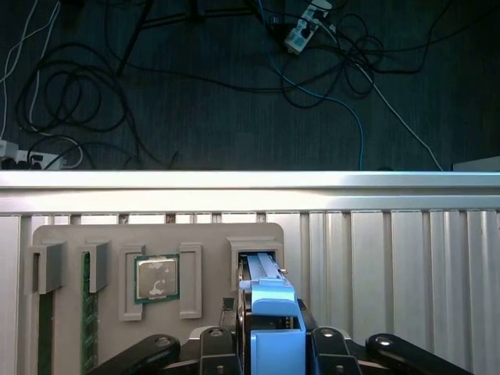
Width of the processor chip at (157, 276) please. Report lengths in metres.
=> 0.03 m
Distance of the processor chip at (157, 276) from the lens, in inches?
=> 10 in
